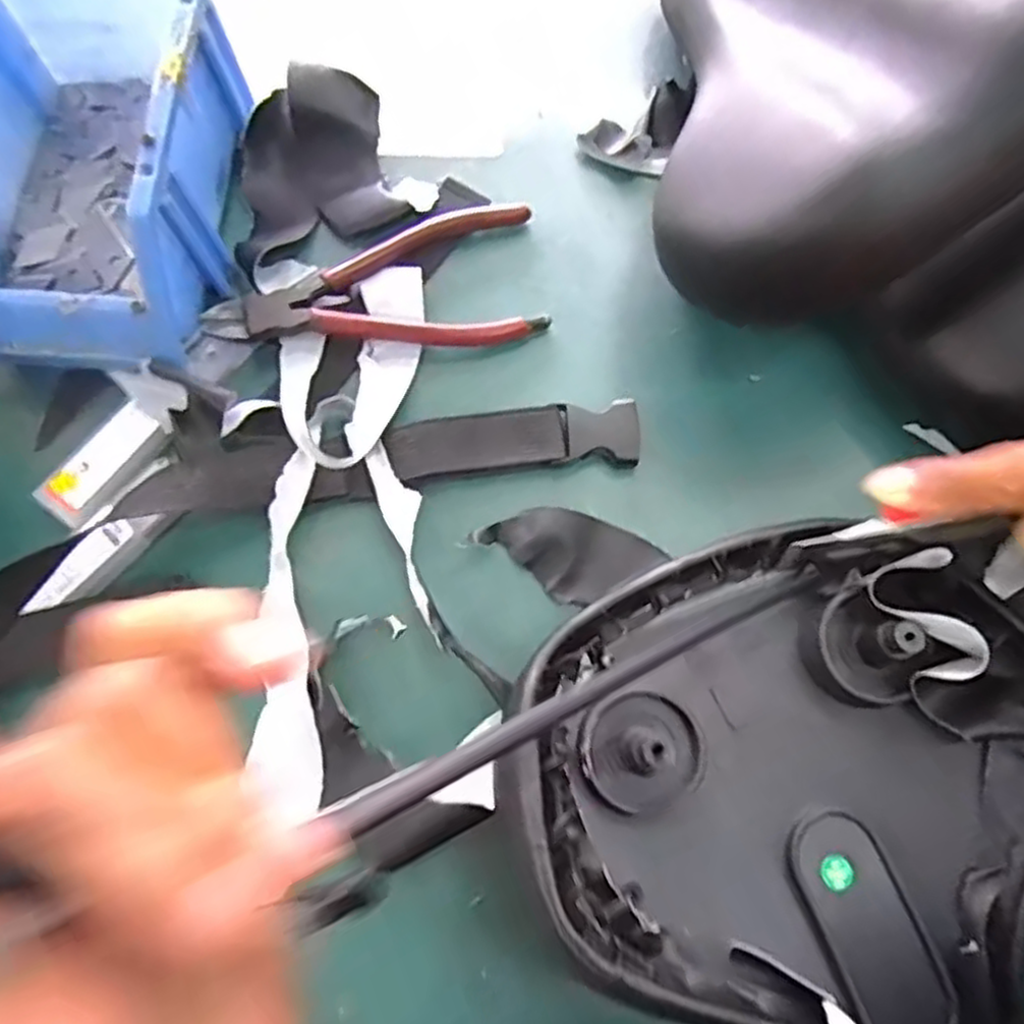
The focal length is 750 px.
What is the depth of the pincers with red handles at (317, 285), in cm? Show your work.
Edges: (202, 325), (550, 320)
Physical size ~ 16.3 cm
Size in the image = sqrt((550 - 202)**2 + (325 - 320)**2) = 348 px
Depth = focal length * physical size / size in the image = 750 * 16.3 / 348 = 35.1 cm
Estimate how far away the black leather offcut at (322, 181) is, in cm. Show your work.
Edges: (347, 72), (250, 281)
Physical size ~ 11.2 cm
Size in the image = sqrt((347 - 250)**2 + (281 - 72)**2) = 230 px
Depth = focal length * physical size / size in the image = 750 * 11.2 / 230 = 36.5 cm
